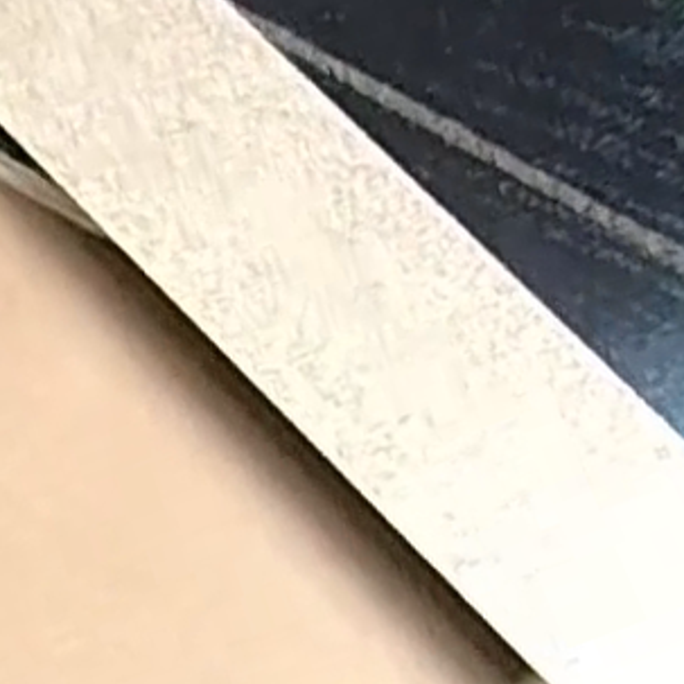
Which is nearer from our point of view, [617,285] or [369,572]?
[617,285]

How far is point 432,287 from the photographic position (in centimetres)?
31.8

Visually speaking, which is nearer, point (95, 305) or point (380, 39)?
point (380, 39)

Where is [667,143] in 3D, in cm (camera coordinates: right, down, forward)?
(7.4, -4.5, 33.7)

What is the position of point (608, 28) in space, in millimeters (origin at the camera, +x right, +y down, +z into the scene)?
(61, -72, 338)

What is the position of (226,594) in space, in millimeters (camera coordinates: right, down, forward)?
(-33, 70, 420)

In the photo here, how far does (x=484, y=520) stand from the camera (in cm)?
31.3

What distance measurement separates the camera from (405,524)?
0.313 m

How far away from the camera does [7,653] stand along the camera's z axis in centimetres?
41.7

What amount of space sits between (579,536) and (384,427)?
45mm

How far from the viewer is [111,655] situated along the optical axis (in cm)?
41.7

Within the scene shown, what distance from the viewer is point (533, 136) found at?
337 mm

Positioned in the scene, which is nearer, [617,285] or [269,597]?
[617,285]

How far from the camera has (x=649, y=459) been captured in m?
0.315

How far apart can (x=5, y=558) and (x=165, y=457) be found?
0.176 ft

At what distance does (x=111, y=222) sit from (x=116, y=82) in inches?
1.24

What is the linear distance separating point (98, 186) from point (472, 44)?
0.092 m

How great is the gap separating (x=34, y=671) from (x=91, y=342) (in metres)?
0.093

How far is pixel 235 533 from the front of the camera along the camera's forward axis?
423 mm

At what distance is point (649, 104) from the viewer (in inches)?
13.27
